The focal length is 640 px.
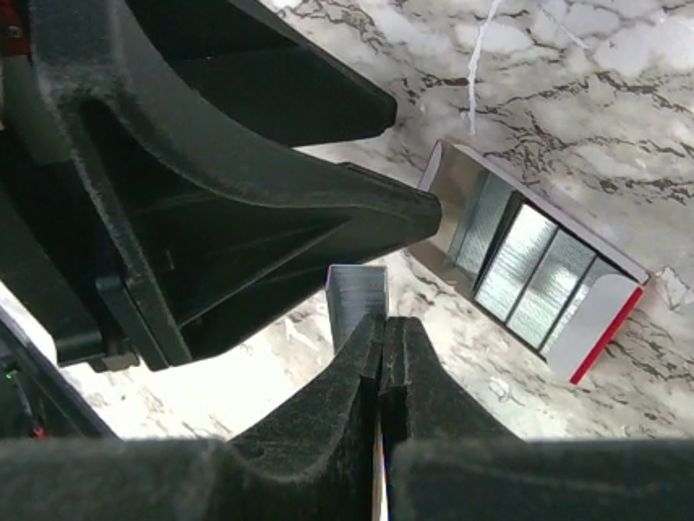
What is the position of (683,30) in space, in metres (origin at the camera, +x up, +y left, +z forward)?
(0.055, -0.079, 0.141)

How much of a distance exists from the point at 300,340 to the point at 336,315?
13.2 centimetres

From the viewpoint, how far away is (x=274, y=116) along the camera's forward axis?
18.4 centimetres

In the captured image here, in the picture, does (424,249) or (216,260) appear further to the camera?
(424,249)

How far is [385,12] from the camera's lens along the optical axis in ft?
0.653

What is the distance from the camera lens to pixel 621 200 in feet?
0.533

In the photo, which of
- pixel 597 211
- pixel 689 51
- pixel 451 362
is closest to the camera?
pixel 689 51

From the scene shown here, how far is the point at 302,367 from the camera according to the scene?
27.7 centimetres

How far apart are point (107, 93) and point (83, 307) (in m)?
0.067

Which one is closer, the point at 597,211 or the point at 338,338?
the point at 338,338

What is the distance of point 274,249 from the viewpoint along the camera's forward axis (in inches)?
6.19

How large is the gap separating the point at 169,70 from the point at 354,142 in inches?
4.70

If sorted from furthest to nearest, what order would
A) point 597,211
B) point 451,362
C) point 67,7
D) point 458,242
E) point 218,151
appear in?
point 451,362, point 458,242, point 597,211, point 218,151, point 67,7

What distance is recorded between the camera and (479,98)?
0.184 m

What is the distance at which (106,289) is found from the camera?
0.131 m

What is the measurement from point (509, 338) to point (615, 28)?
0.097 meters

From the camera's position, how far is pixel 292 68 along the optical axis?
0.171 meters

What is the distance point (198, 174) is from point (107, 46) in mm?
26

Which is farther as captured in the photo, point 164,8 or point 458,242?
point 458,242

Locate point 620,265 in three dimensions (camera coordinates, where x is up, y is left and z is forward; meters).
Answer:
(-0.001, -0.074, 0.167)

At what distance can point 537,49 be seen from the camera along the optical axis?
168 millimetres

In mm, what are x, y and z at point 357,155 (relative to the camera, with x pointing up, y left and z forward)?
(37, -4, 223)

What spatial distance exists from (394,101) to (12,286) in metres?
0.118
